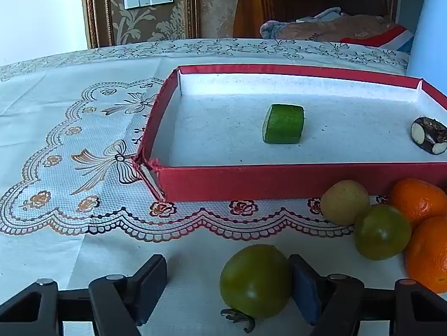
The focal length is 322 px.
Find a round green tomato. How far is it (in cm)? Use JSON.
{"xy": [256, 280], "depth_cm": 13.4}
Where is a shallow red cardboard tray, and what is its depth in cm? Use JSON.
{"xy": [314, 180], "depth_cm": 19.9}
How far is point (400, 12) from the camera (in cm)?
286.3
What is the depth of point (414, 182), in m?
0.181
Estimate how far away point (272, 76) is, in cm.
34.7
